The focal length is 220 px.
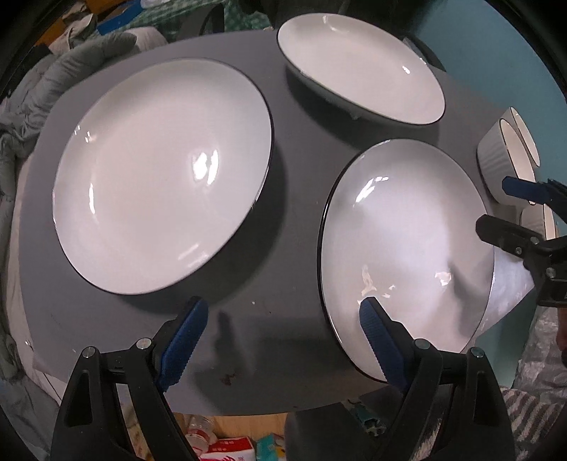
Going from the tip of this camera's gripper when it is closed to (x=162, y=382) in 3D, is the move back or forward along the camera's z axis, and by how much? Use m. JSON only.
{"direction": "back", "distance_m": 0.076}

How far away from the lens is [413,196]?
165 millimetres

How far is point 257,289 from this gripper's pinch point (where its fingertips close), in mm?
33

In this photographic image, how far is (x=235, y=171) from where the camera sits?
15.8cm

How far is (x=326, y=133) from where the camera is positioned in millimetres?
179

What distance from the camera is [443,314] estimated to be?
155 millimetres

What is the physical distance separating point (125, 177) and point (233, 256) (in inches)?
4.91

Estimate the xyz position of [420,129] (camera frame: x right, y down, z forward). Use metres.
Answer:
(0.161, -0.125, 0.193)

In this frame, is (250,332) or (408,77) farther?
(408,77)

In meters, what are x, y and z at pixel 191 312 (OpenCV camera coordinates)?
(-0.040, 0.033, 0.088)

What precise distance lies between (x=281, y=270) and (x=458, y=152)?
10.49 inches

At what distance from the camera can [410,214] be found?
16.8 cm

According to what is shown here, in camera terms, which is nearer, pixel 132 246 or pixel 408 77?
pixel 132 246

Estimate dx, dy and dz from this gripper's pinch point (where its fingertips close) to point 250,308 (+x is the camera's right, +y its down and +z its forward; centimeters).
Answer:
(-2.2, 1.8, 2.6)

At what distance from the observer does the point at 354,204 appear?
0.525 feet

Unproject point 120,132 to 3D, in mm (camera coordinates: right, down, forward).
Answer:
(-164, -108, 161)

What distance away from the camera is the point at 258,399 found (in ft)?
0.483

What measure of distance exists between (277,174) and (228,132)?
5.5 cm

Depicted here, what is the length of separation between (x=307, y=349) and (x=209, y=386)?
8.8 centimetres

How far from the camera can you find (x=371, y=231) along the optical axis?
16.6 centimetres

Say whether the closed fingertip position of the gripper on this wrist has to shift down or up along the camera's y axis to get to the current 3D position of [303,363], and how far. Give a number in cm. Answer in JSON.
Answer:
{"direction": "down", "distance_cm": 6.5}

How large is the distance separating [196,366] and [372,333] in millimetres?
138

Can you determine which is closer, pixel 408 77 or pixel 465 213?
pixel 465 213

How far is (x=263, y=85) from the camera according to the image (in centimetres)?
18.0

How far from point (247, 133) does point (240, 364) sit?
6.95 inches
